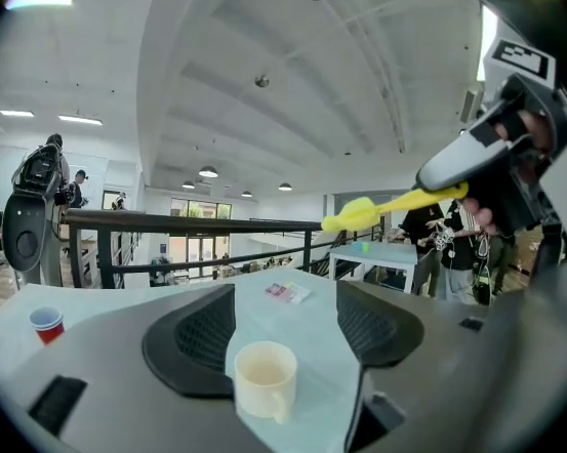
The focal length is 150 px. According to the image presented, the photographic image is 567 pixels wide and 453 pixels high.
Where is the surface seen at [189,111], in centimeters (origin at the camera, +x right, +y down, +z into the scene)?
(-235.3, -276.4, 282.0)

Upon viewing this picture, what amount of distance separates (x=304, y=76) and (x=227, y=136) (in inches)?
117.34

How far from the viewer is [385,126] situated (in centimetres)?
310.5

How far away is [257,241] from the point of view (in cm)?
761.0

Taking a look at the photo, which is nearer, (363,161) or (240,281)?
(240,281)

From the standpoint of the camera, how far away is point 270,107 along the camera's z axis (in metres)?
3.00

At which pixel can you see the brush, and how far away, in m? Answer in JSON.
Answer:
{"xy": [372, 211], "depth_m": 0.130}

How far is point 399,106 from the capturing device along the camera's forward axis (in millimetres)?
2157

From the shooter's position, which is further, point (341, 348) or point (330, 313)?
point (330, 313)

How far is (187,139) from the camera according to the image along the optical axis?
394.2cm

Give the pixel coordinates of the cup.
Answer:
(261, 379)

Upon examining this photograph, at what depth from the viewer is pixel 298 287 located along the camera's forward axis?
1.932ft

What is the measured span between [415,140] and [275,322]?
5.68m

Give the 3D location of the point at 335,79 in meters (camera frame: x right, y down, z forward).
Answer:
(0.937, -2.621, 1.955)

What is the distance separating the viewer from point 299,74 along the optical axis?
1910mm

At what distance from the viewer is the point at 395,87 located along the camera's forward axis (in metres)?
1.70

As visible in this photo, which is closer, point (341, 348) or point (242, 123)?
point (341, 348)

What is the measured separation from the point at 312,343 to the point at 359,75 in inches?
134.87

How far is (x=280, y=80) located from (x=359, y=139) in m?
2.94
